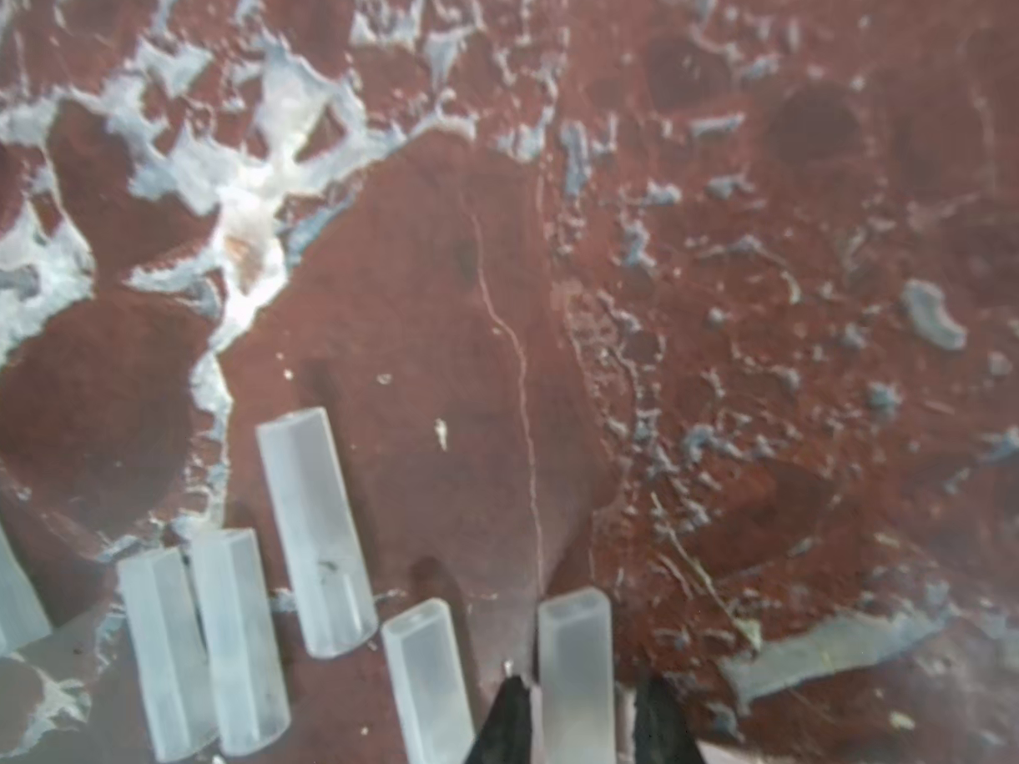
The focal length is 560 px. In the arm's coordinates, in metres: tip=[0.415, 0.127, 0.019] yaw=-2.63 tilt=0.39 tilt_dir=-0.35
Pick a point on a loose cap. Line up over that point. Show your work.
Loose cap: pixel (573, 726)
Going straight down, the gripper lands at: (582, 706)
Gap right in the picture ≈ -0.001 m
Gap up in the picture ≈ -0.002 m
Picture right, in the arm's axes = (cos(yaw), sin(yaw)) = (cos(-2.63), sin(-2.63)) = (-0.872, -0.490)
Picture up, in the arm's axes = (-sin(yaw), cos(yaw)) = (0.490, -0.872)
Move = gap right × picture right + gap up × picture up = -0.001 × (-0.872, -0.490) + (-0.002) × (0.490, -0.872) = (0.000, 0.002) m
New position = tip + move = (0.415, 0.127) + (0.000, 0.002) = (0.415, 0.129) m
Distance to move = √(0.000² + 0.002²) = 0.002 m
Already lined up (within 0.02 m)? 0.002 < 0.02, so yes
